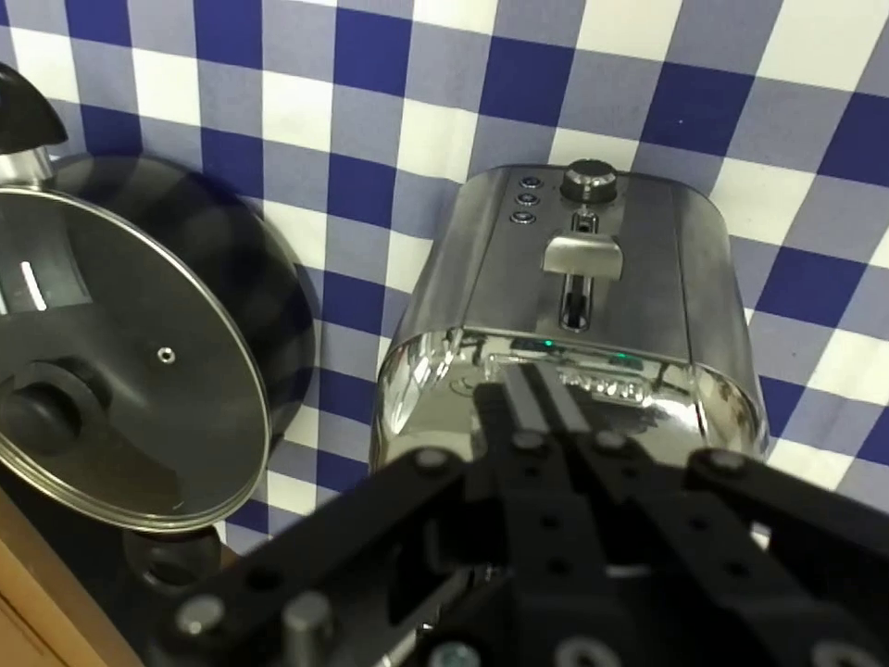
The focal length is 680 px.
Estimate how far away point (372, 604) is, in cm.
10.2
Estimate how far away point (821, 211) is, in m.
0.353
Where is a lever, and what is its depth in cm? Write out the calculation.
Pixel: (582, 255)
Opposite edges: (545, 251), (622, 258)
Apparent size = sqrt((622 - 545)^2 + (258 - 251)^2) = 77 px
True size ≈ 2.8 cm
Distance = focal length * true size / apparent size = 680 * 2.8 / 77 = 24.7 cm
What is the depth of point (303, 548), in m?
0.096
